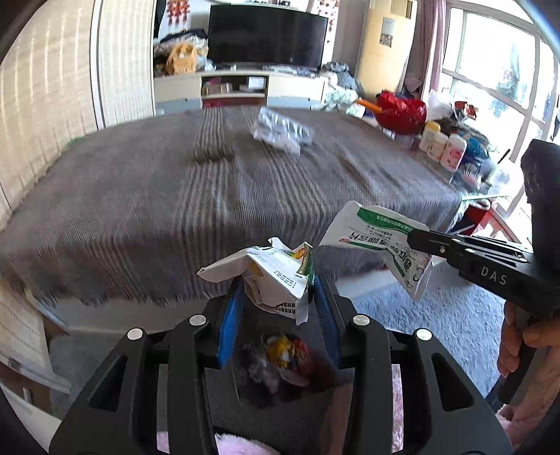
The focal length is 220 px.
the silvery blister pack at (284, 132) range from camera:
14.3 in
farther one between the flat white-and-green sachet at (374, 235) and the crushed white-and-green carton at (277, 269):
The flat white-and-green sachet
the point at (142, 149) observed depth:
13.3 in
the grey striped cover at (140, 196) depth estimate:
9.2 in
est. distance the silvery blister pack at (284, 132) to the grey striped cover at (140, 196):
10.3 in
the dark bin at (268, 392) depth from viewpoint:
14.0 in
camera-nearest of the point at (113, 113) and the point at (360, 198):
The point at (360, 198)
